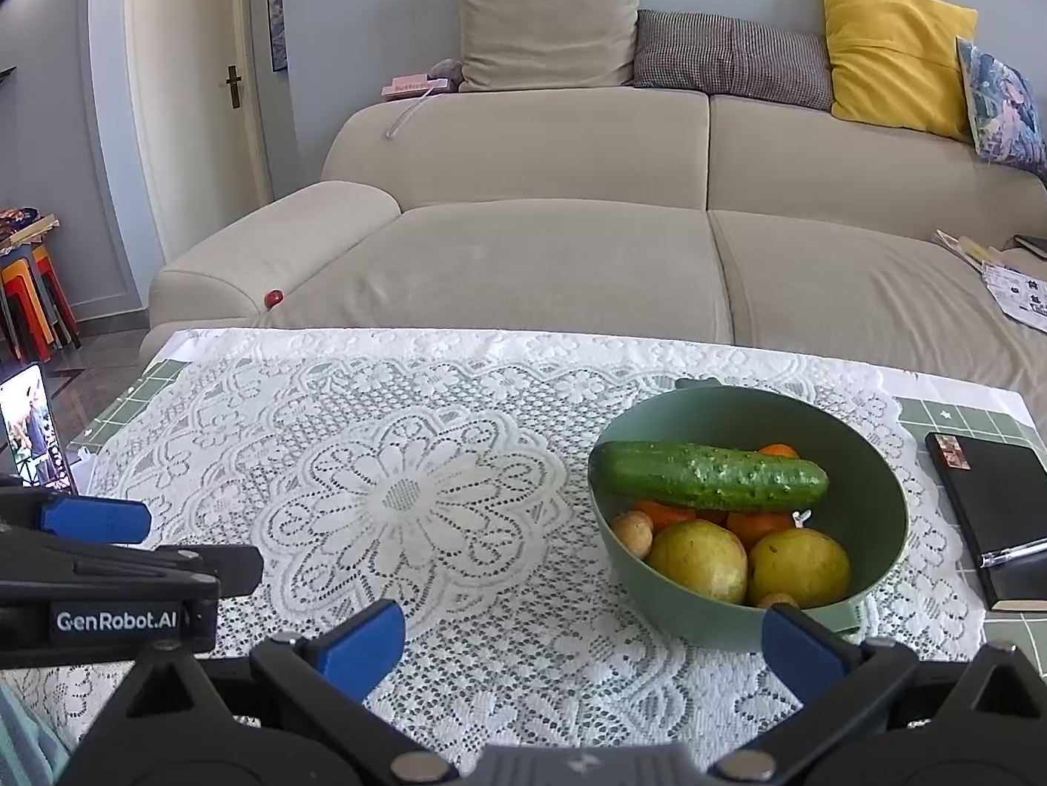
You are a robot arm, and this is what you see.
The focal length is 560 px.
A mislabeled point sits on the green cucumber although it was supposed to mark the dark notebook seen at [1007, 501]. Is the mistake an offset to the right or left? left
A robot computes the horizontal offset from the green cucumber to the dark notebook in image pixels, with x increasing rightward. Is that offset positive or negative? positive
